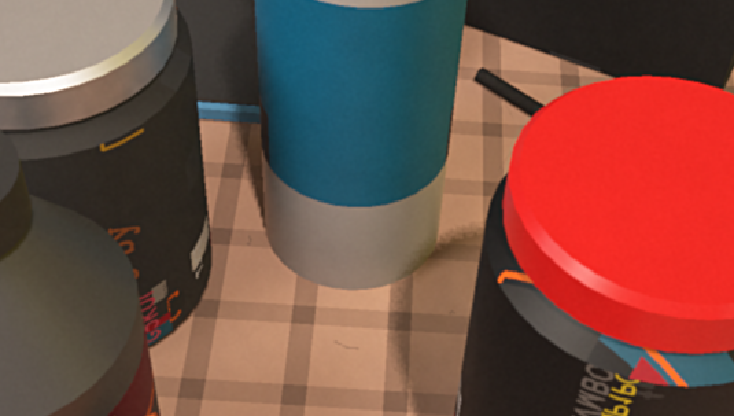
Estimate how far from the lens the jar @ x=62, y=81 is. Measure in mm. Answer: 288 millimetres
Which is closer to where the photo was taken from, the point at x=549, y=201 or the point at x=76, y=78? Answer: the point at x=549, y=201
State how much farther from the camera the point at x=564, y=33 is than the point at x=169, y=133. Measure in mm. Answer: 146 millimetres
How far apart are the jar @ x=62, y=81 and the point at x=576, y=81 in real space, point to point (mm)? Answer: 238 millimetres
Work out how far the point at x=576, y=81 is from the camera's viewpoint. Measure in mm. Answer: 467 millimetres
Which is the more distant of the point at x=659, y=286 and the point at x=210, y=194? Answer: the point at x=210, y=194
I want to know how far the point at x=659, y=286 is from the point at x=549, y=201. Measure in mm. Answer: 29 millimetres
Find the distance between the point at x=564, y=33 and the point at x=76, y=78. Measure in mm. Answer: 233 millimetres
